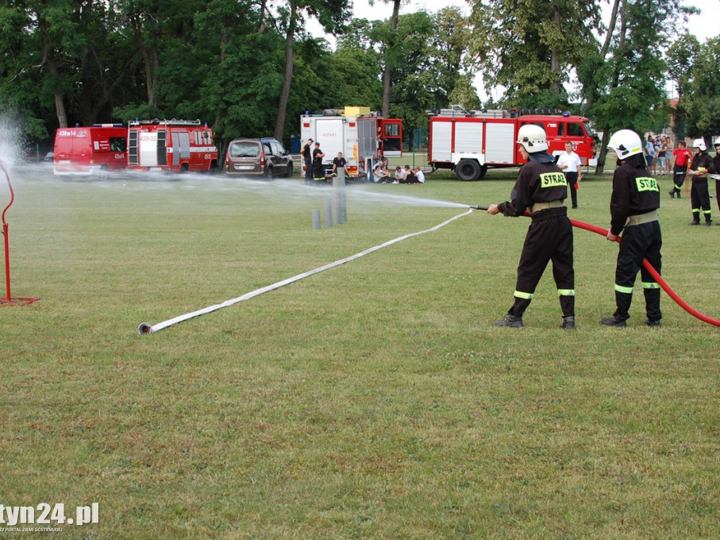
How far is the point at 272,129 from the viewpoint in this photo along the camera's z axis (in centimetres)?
5250

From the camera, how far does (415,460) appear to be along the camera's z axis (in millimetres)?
4735

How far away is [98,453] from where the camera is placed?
482 centimetres

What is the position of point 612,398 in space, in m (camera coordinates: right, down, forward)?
(1.74, 0.88, 5.86)

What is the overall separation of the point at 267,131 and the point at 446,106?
27.1 m

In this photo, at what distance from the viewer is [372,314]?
8752 mm

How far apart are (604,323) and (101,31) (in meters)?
48.8

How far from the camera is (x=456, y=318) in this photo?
861cm

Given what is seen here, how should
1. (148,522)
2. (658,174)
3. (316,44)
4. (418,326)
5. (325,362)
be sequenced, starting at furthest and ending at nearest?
(316,44), (658,174), (418,326), (325,362), (148,522)

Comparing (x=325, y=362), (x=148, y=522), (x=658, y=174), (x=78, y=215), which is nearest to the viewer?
(x=148, y=522)

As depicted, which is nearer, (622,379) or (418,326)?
(622,379)

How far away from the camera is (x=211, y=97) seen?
4540 cm

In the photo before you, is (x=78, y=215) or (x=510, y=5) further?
(x=510, y=5)

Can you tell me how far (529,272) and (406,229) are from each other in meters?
9.23

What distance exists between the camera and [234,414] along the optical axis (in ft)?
18.0

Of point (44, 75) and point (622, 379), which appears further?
point (44, 75)

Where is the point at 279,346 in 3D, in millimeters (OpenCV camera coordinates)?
(-696, 665, 7343)

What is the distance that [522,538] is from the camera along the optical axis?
3.84 meters

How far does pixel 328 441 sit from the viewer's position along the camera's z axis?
16.4 ft

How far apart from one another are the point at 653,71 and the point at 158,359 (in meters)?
39.3

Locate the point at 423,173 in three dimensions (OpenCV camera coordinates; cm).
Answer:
(288, -438, 3851)

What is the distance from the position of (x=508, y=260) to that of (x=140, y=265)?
5431 mm

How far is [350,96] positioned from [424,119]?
6722 millimetres
